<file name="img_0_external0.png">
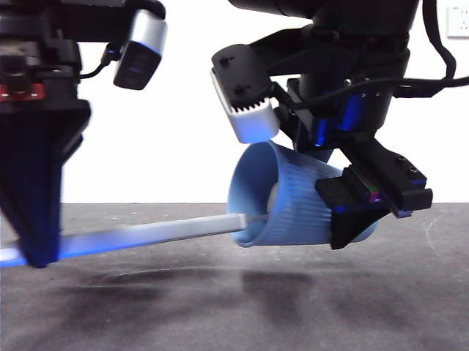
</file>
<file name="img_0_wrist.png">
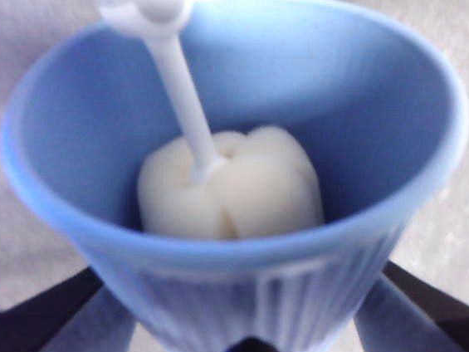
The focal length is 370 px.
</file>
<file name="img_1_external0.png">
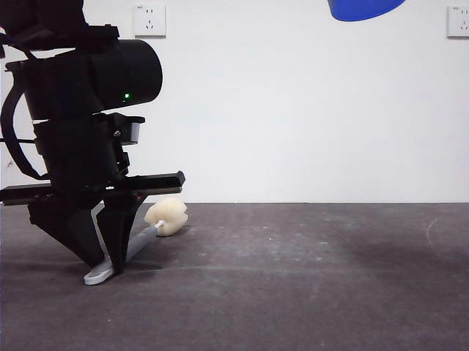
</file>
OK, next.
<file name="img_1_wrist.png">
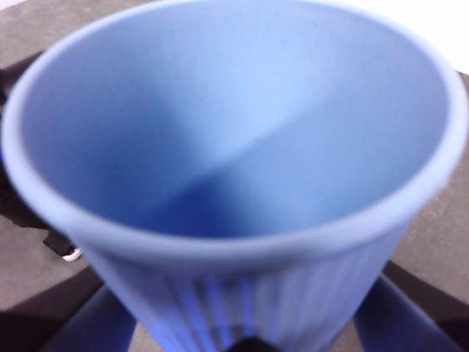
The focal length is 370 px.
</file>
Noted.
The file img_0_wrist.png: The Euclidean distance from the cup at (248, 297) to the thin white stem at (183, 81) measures 6 centimeters.
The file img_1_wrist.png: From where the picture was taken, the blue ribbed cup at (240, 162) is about 12 centimeters away.
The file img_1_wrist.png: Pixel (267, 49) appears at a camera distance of 10 centimeters.
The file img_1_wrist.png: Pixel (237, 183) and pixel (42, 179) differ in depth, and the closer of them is pixel (42, 179).
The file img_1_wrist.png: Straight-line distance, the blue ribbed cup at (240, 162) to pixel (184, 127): 2 centimeters.
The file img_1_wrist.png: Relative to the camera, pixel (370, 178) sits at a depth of 9 centimeters.
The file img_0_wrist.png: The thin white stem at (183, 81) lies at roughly 10 centimeters from the camera.
